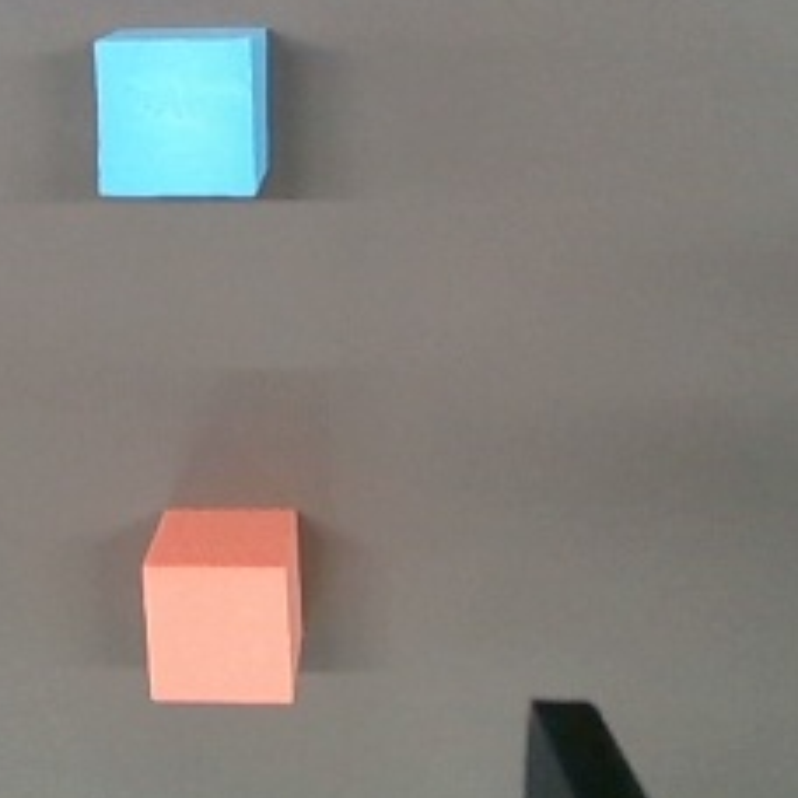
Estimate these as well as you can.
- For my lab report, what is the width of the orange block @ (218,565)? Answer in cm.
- Roughly 6.4 centimeters.
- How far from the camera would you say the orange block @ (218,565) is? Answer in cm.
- Roughly 56.2 centimeters.
